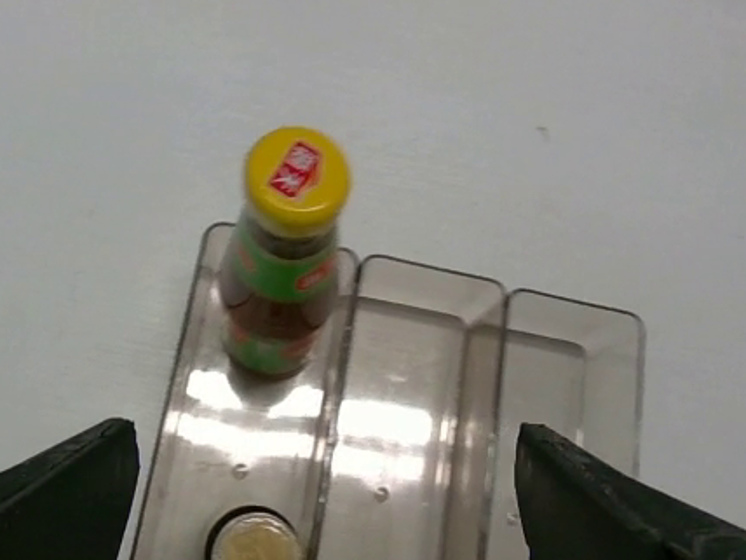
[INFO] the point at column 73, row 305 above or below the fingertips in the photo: above
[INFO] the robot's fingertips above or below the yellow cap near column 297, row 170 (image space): below
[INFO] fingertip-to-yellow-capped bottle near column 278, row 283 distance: 0.112 m
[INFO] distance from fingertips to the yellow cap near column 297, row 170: 0.093 m
